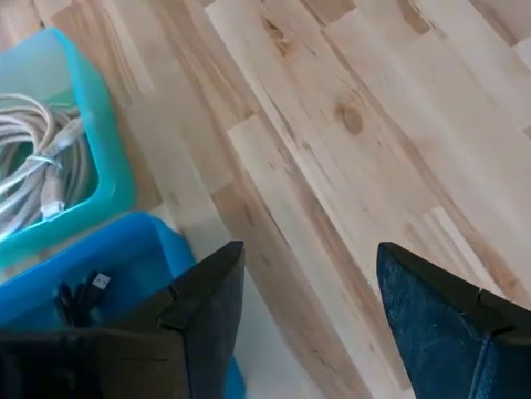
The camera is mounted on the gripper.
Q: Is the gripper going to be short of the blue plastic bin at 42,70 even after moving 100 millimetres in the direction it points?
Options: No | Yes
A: Yes
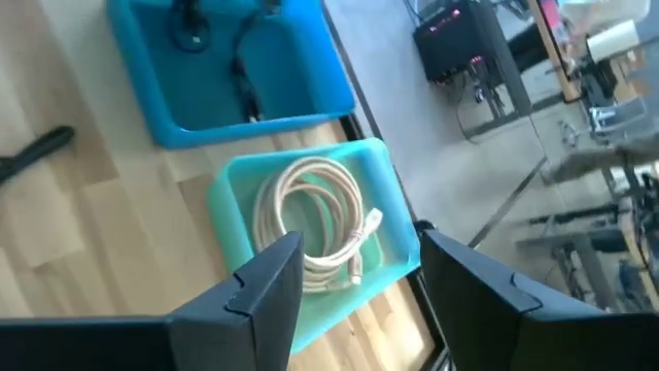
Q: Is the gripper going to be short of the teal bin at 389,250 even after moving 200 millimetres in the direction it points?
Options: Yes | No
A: Yes
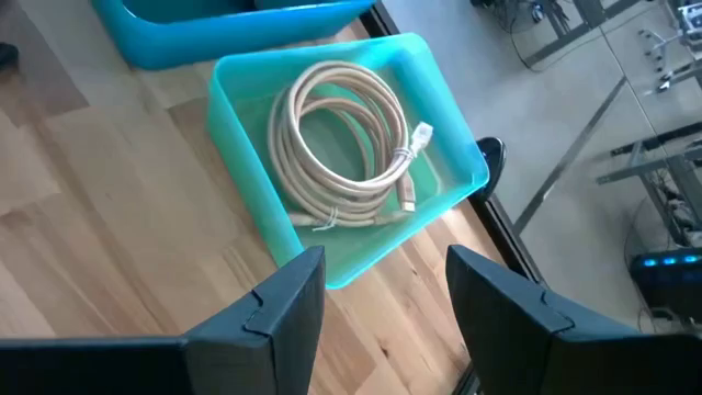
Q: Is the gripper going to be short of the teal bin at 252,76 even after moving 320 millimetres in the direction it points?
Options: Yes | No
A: No
